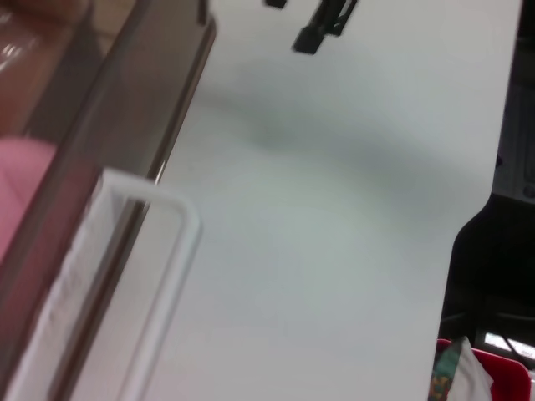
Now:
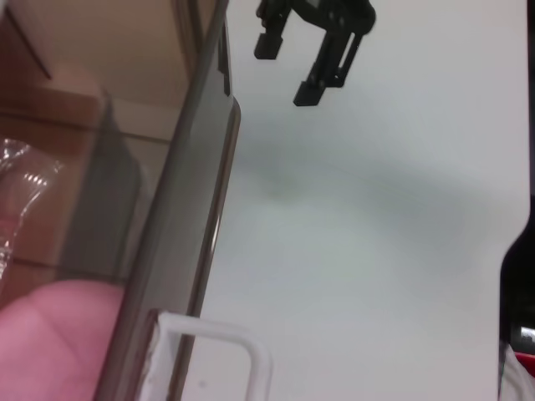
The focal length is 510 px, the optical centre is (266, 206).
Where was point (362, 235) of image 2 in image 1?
[326, 197]
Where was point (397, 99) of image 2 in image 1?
[378, 75]
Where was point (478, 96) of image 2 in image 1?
[456, 81]
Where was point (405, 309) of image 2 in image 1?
[357, 270]
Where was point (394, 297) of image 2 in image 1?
[349, 258]
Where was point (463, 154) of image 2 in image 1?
[434, 134]
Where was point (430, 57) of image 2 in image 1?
[415, 38]
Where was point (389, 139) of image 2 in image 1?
[364, 111]
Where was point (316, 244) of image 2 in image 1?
[281, 200]
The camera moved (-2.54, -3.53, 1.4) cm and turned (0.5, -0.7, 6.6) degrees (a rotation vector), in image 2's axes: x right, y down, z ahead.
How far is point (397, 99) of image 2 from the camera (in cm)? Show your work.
Match in image 1: (378, 75)
Lens distortion: small
Corrected for the turn = (378, 75) rotated by (-0.5, 0.7, -6.6) degrees = (369, 67)
Parallax in y = 67 − 99 = -32 px
Pixels from centre = 67 − 206 = -139 px
Depth = (focal length × move down − pixels from centre × move ahead) / parallax = (510 × (-3.53) − (-139) × 1.4) / (-32) = (-1800.3 − (-194.6)) / (-32) = -1605.7 / (-32) = 50.2 cm
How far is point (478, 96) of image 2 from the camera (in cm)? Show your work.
Match in image 1: (456, 81)
Lens distortion: small
Corrected for the turn = (456, 81) rotated by (-0.5, 0.7, -6.6) degrees = (447, 64)
Parallax in y = 64 − 96 = -32 px
Pixels from centre = 64 − 206 = -142 px
Depth = (focal length × move down − pixels from centre × move ahead) / parallax = (510 × (-3.53) − (-142) × 1.4) / (-32) = (-1800.3 − (-198.8)) / (-32) = -1601.5 / (-32) = 50.0 cm
